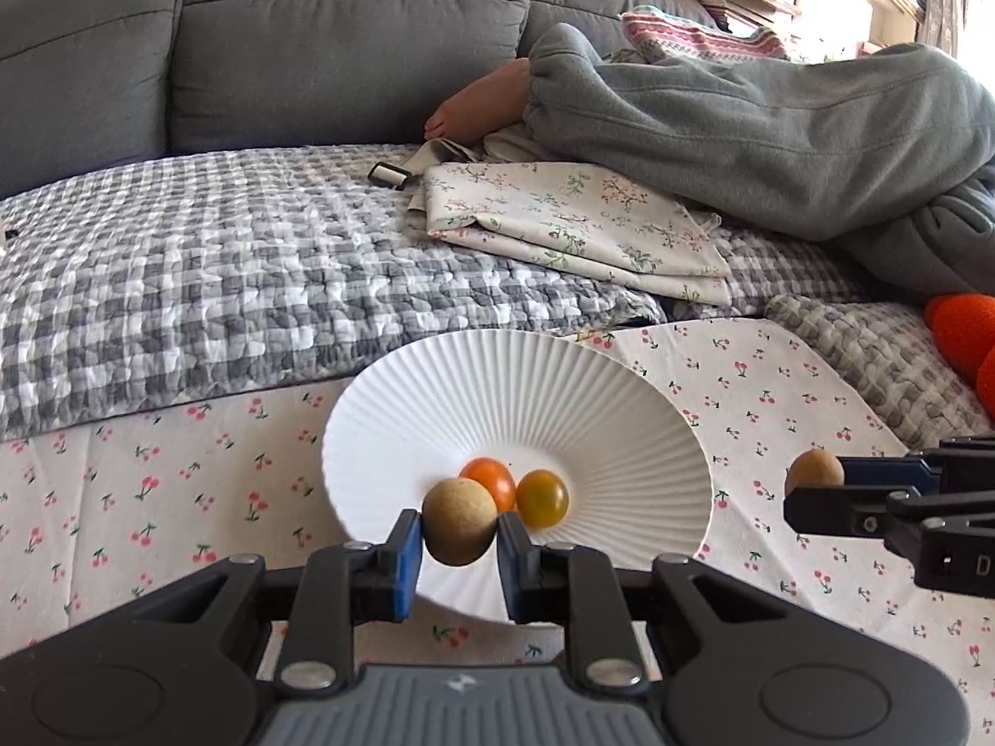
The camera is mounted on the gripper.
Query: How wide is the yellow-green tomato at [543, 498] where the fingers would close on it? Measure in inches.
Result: ~1.1 inches.
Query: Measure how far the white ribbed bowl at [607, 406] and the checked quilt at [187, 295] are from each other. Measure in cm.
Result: ~30.8 centimetres.
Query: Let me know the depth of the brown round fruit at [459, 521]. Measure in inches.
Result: ~5.6 inches.
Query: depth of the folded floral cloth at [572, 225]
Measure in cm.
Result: ~47.8 centimetres.
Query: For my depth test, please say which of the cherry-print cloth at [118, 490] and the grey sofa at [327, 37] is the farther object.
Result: The grey sofa.
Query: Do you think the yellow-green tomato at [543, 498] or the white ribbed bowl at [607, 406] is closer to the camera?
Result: The yellow-green tomato.
